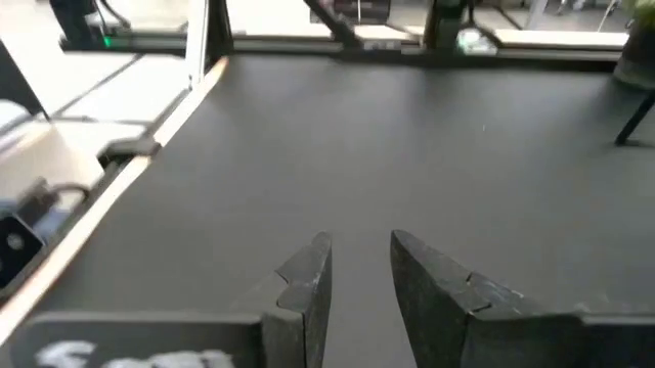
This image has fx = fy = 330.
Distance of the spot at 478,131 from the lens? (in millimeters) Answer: 378mm
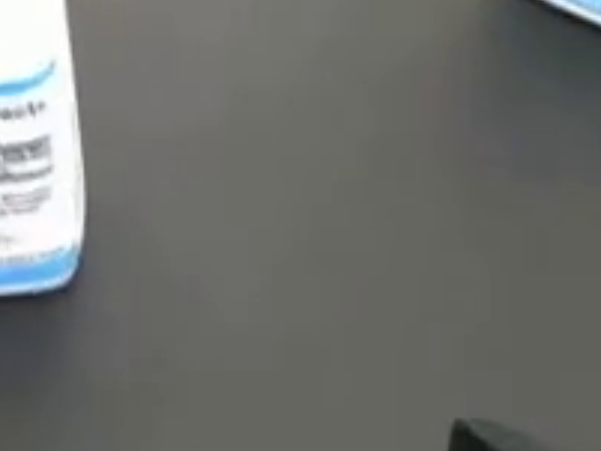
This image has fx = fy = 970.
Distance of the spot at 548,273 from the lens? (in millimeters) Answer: 215mm
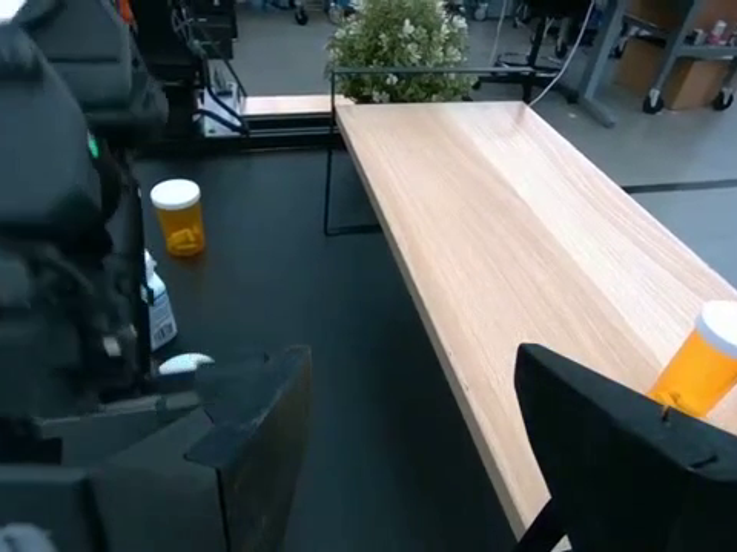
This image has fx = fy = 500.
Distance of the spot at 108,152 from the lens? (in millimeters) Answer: 224mm
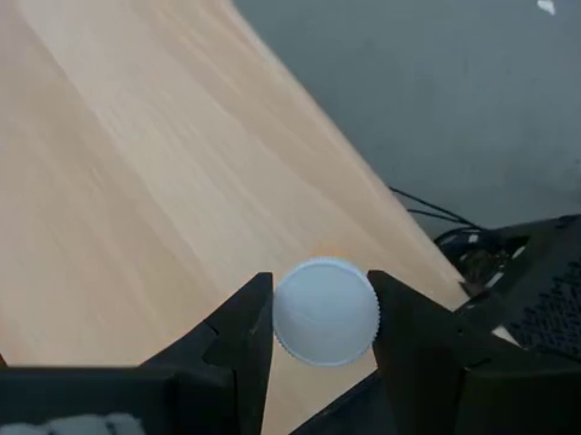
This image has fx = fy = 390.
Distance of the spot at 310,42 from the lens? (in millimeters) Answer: 1183mm
